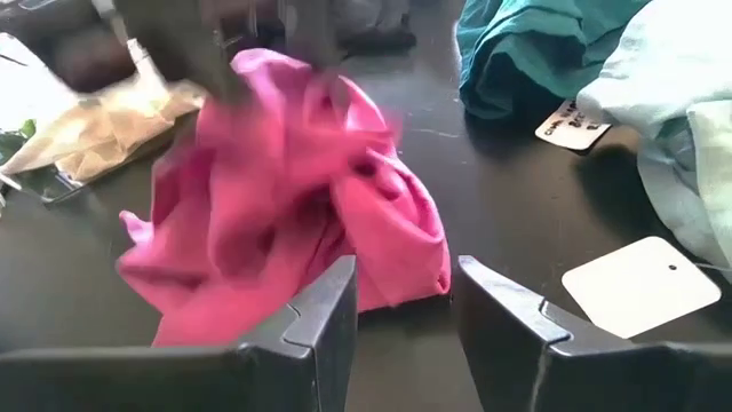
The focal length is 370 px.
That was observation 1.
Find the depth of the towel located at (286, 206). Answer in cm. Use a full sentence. The towel located at (286, 206) lies at roughly 17.1 centimeters from the camera.
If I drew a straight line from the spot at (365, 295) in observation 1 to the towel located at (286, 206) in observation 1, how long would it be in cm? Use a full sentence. Measured point to point, the spot at (365, 295) in observation 1 and the towel located at (286, 206) in observation 1 are 5.6 centimeters apart.
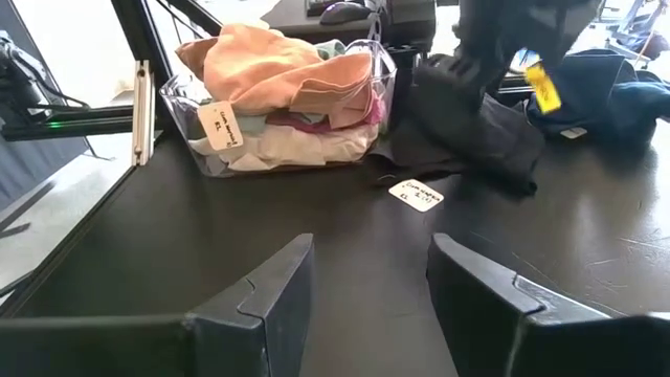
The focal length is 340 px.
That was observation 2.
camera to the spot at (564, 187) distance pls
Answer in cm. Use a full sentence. The spot at (564, 187) sits 35.0 centimeters from the camera.
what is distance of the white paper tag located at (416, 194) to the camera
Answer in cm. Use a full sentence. The distance from the camera to the white paper tag located at (416, 194) comes out to 35.7 centimeters.
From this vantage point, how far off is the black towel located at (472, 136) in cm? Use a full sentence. The black towel located at (472, 136) appears at a camera distance of 39.4 centimeters.
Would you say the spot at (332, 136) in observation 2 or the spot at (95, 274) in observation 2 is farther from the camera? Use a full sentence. Depth comparison of the spot at (332, 136) in observation 2 and the spot at (95, 274) in observation 2: the farther is the spot at (332, 136) in observation 2.
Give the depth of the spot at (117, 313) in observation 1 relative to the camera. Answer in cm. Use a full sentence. The estimated depth of the spot at (117, 313) in observation 1 from the camera is 24.2 centimeters.
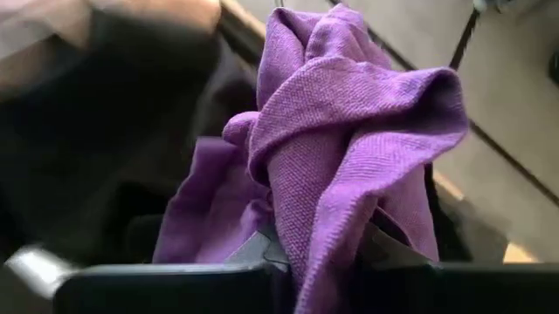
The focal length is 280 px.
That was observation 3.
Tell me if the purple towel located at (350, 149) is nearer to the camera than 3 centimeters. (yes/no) no
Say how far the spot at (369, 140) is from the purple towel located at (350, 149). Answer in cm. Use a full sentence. In the real scene, the spot at (369, 140) and the purple towel located at (350, 149) are separated by 0.6 centimeters, point to point.
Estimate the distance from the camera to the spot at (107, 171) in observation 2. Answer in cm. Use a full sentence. From the lens, the spot at (107, 171) in observation 2 is about 216.0 centimeters away.
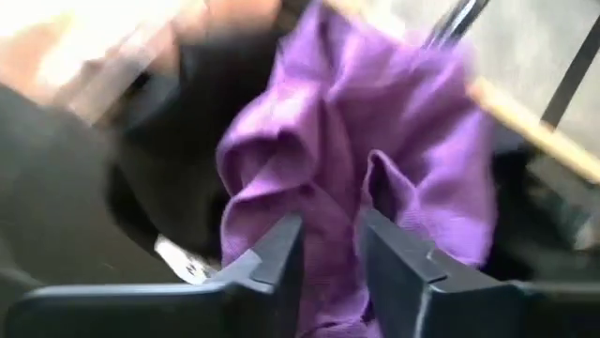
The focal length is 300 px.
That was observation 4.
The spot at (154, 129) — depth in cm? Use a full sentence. The spot at (154, 129) is at a depth of 15.7 centimeters.
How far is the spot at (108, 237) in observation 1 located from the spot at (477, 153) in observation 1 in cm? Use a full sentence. The spot at (108, 237) in observation 1 and the spot at (477, 153) in observation 1 are 30.1 centimeters apart.
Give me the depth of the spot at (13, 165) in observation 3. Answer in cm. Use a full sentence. The spot at (13, 165) in observation 3 appears at a camera distance of 16.2 centimeters.
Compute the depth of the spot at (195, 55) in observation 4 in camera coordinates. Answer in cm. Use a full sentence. From the lens, the spot at (195, 55) in observation 4 is about 15.6 centimeters away.
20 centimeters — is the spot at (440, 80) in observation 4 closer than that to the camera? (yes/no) yes
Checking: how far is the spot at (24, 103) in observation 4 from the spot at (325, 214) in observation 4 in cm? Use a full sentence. The direct distance between the spot at (24, 103) in observation 4 and the spot at (325, 214) in observation 4 works out to 22.4 centimeters.
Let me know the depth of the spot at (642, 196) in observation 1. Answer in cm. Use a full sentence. Seen from the camera, the spot at (642, 196) in observation 1 lies at a depth of 19.0 centimeters.
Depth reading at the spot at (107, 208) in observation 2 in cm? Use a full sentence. The spot at (107, 208) in observation 2 appears at a camera distance of 37.4 centimeters.
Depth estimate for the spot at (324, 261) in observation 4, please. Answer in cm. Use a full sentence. The estimated depth of the spot at (324, 261) in observation 4 from the camera is 12.1 centimeters.
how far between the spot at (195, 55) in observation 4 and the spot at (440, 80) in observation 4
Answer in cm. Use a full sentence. The direct distance between the spot at (195, 55) in observation 4 and the spot at (440, 80) in observation 4 works out to 12.0 centimeters.
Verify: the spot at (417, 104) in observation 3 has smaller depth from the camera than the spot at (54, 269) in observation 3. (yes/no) yes
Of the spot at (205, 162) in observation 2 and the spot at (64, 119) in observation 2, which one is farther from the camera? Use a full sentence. Comparing the spot at (64, 119) in observation 2 with the spot at (205, 162) in observation 2, the object at greater depth is the spot at (64, 119) in observation 2.
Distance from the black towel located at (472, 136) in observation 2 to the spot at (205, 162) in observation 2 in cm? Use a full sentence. From the spot at (205, 162) in observation 2 to the black towel located at (472, 136) in observation 2 it is 31.6 centimeters.
